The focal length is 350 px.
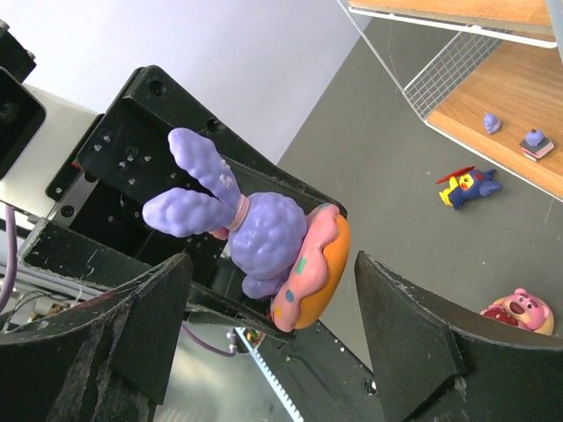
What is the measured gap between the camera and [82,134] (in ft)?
0.551

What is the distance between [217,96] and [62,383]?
78.6cm

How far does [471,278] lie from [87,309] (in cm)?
43.5

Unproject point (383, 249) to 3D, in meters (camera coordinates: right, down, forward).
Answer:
(0.155, 0.054, 0.524)

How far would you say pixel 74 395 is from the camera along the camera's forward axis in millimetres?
65

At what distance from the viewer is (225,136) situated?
17.6 centimetres

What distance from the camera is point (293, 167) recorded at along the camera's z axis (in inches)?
31.65

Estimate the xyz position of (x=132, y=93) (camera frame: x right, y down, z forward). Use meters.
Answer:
(-0.070, -0.056, 0.160)

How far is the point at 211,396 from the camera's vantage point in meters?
0.639

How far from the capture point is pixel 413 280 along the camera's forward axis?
1.531 feet

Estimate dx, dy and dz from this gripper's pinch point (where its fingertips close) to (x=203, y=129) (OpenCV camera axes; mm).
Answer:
(-36, -63, 25)

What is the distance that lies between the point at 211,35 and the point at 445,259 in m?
0.642

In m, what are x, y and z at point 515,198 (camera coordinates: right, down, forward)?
(0.289, -0.019, 0.420)

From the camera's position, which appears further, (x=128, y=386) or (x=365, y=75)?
(x=365, y=75)

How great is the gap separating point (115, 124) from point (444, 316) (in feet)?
0.528

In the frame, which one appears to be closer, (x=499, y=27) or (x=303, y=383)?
(x=499, y=27)

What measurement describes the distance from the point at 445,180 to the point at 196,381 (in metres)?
0.592

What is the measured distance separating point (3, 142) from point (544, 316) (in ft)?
1.425

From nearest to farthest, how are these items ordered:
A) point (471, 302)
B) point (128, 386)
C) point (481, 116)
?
point (128, 386)
point (471, 302)
point (481, 116)

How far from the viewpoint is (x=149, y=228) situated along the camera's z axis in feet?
0.624

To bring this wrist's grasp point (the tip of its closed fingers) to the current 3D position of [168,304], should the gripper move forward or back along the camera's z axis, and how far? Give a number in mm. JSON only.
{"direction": "back", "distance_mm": 30}

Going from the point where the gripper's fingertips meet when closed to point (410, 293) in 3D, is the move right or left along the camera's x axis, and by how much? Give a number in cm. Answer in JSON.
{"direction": "right", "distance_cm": 4.1}

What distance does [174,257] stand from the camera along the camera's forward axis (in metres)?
0.139

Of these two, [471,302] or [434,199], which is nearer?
[471,302]

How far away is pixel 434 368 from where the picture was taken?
0.075 meters

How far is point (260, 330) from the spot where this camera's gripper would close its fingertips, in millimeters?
35

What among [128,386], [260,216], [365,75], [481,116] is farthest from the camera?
[365,75]
